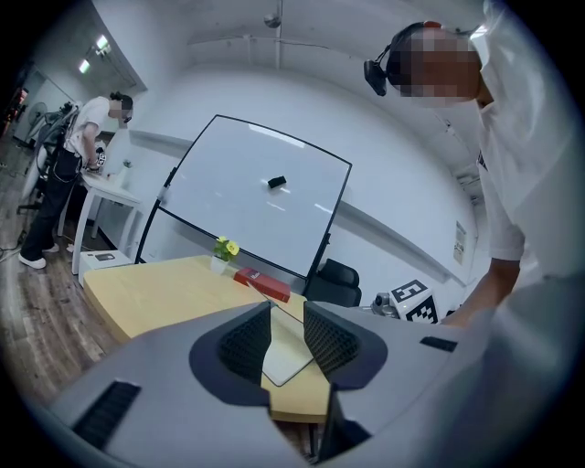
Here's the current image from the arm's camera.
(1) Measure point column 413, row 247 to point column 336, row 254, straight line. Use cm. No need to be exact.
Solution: 90 cm.
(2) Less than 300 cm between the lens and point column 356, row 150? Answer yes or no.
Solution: Yes.
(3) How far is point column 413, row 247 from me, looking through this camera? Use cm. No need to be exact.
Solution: 118 cm.
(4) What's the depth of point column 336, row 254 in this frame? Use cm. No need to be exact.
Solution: 119 cm.
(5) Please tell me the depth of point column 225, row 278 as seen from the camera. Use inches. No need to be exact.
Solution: 21 in.
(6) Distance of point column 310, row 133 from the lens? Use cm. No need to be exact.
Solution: 114 cm.
